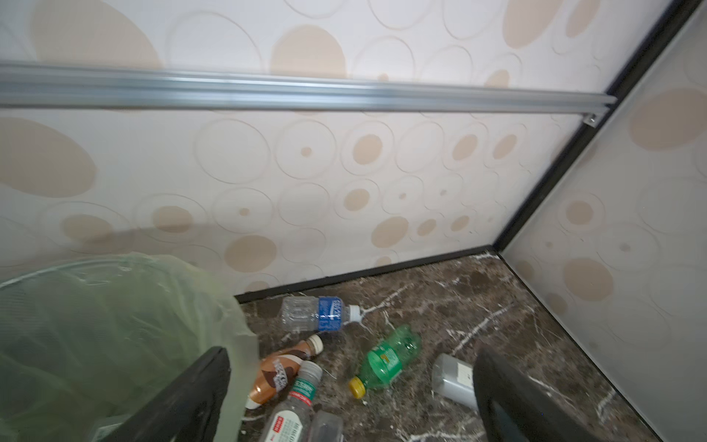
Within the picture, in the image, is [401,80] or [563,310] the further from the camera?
[563,310]

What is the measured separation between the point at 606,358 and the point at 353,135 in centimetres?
78.7

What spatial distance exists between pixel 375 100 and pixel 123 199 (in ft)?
1.31

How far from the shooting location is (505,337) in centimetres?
58.3

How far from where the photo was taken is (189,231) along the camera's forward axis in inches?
17.50

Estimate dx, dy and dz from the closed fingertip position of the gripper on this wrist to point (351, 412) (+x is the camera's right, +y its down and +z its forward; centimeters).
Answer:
(0.2, 26.8, 34.6)

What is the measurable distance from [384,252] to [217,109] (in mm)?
497

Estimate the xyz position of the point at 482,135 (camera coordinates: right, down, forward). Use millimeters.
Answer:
(276, -167, 514)

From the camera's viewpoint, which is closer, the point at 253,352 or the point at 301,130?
the point at 253,352

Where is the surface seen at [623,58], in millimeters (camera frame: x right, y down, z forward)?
(543, -302, 491)

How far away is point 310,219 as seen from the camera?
522 millimetres

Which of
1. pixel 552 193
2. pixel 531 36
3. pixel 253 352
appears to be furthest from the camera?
pixel 552 193

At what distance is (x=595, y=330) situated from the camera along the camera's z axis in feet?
2.02

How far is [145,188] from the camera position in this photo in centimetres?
37.2

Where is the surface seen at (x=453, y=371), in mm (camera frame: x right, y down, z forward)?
(190, 261, 457)

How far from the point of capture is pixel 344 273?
66.9 cm

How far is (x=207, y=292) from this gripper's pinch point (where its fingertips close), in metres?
0.21

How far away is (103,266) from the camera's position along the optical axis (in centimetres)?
26.4

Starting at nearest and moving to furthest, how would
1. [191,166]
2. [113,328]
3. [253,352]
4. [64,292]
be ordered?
1. [253,352]
2. [64,292]
3. [113,328]
4. [191,166]

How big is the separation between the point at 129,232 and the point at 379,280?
1.691 ft

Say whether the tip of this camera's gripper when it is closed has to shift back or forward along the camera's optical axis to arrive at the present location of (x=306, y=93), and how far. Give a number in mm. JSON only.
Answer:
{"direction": "forward", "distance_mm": 234}

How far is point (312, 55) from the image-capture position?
12.76 inches

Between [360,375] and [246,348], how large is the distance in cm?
29.2

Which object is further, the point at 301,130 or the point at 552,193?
the point at 552,193

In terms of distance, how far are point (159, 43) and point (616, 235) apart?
0.89 meters

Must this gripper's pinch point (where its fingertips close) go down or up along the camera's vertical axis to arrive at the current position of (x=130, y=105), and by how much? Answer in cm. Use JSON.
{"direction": "up", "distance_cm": 17.1}

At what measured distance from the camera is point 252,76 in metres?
0.31
